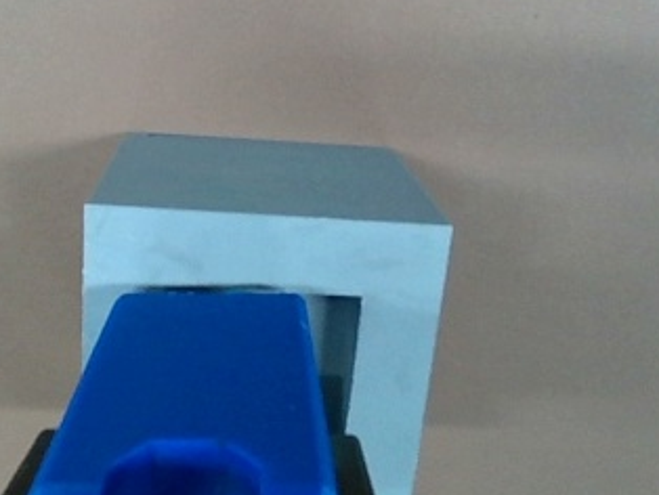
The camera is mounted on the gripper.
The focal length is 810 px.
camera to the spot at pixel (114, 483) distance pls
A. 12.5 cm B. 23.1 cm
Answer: A
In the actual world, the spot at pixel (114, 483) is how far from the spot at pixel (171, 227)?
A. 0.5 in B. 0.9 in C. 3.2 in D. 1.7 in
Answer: C
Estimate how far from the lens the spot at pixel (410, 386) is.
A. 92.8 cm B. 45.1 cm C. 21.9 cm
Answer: C
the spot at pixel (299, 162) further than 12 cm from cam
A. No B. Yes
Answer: B
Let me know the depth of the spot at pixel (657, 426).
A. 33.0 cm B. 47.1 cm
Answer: A
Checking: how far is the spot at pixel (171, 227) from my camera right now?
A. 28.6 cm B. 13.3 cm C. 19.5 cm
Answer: C
